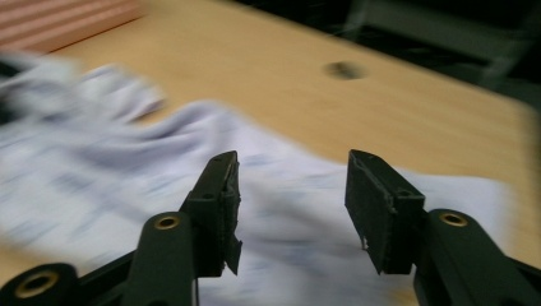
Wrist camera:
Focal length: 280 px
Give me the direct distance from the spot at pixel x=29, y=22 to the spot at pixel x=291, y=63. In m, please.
My estimate is 0.345 m.

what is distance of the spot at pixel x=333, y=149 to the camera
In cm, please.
The camera is 31.4 cm from the spot at pixel x=333, y=149.

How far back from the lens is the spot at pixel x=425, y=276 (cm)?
I'd estimate 6.9 cm.

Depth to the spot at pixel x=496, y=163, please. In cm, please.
The camera is 33.1 cm from the spot at pixel x=496, y=163.

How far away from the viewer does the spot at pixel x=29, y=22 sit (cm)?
Close to 34.4 cm.

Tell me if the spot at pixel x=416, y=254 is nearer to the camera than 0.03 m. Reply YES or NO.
NO.

